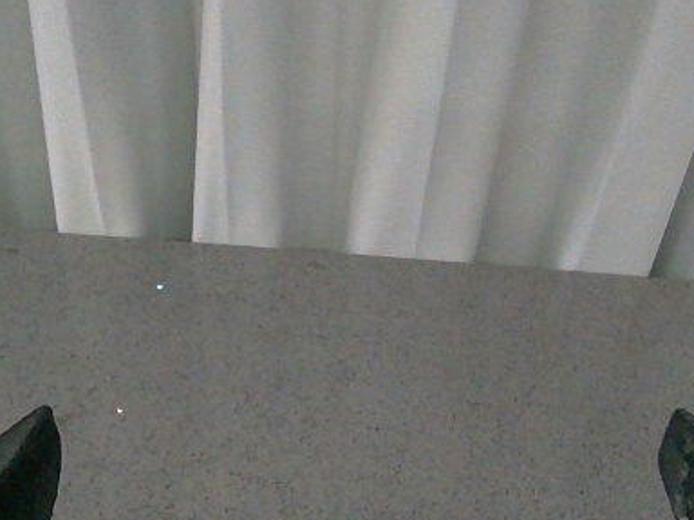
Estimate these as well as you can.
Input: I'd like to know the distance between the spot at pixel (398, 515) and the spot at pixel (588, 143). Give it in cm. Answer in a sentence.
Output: As the crow flies, the spot at pixel (398, 515) to the spot at pixel (588, 143) is 38.0 cm.
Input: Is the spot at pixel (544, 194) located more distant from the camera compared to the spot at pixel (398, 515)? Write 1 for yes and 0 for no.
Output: 1
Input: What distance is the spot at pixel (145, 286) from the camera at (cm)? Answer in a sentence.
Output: Relative to the camera, the spot at pixel (145, 286) sits at a depth of 60.7 cm.
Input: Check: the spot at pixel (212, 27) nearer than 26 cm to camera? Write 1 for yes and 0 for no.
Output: 0
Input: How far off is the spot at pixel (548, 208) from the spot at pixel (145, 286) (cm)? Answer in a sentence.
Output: A string stretched from the spot at pixel (145, 286) to the spot at pixel (548, 208) would measure 37.5 cm.
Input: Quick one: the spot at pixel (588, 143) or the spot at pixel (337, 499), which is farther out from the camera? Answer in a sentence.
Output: Out of the spot at pixel (337, 499) and the spot at pixel (588, 143), the one further from the camera is the spot at pixel (588, 143).
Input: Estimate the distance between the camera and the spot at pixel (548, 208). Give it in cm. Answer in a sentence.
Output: The camera depth at the spot at pixel (548, 208) is 69.0 cm.
